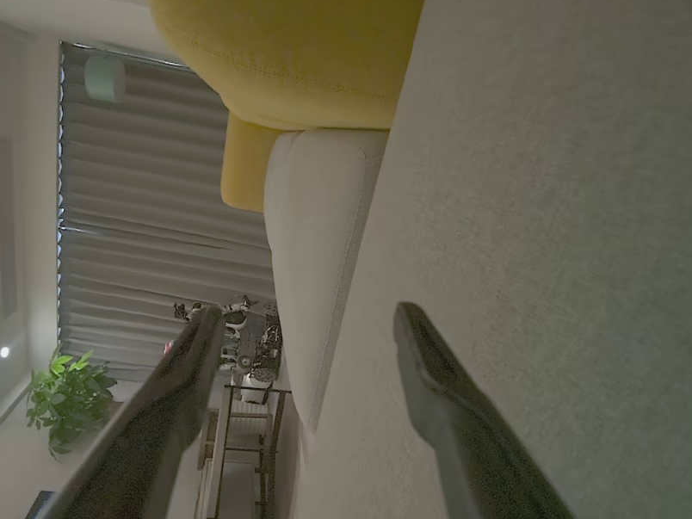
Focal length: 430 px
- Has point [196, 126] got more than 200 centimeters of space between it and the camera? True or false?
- True
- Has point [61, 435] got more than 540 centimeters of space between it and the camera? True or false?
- False
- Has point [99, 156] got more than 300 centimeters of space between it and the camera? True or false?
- True
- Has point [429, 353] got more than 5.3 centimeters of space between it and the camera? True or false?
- True
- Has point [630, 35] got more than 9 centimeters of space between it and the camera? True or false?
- True
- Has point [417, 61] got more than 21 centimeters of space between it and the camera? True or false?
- True
